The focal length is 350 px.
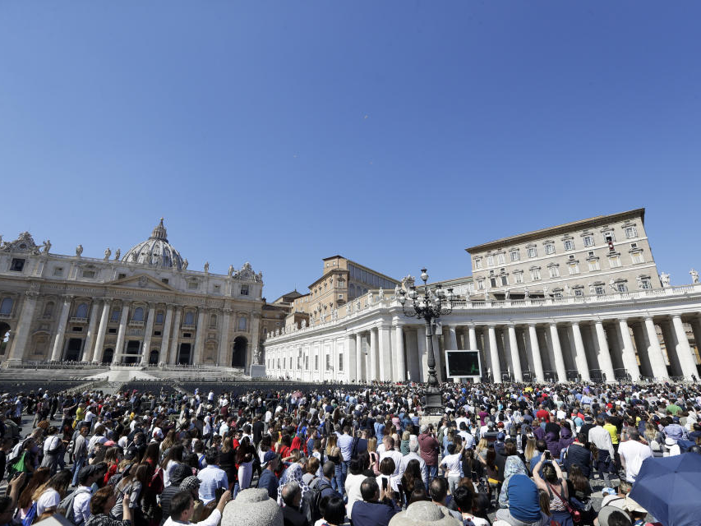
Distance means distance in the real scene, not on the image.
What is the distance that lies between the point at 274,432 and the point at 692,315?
135 ft

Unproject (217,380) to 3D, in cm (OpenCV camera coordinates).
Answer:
(-1503, 1334, 3877)

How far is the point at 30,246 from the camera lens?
201 feet

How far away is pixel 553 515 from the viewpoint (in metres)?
4.57

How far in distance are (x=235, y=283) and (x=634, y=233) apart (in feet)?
214

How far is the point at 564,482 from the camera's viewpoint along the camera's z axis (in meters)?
4.87

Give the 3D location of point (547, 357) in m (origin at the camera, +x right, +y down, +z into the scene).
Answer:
(21.74, 10.46, 38.54)

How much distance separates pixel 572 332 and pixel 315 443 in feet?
128

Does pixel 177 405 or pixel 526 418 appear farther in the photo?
pixel 177 405

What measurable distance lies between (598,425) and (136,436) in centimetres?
1098

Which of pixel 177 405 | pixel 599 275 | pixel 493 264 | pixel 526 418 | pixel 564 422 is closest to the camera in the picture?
pixel 564 422

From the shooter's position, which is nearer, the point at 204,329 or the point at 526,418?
the point at 526,418

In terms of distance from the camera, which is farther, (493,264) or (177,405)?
(493,264)

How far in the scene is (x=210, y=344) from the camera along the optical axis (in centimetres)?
6666

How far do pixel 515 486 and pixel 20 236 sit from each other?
8372 cm

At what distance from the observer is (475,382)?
31.8 metres

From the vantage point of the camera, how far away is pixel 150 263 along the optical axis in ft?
254

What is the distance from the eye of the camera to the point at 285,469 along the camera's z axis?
240 inches

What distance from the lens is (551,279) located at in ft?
143

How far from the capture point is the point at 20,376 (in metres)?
41.8

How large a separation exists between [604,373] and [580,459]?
3332 cm

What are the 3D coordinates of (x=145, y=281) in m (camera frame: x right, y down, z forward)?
(-37.92, 3.52, 63.31)

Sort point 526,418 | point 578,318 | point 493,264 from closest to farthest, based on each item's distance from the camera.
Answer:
1. point 526,418
2. point 578,318
3. point 493,264
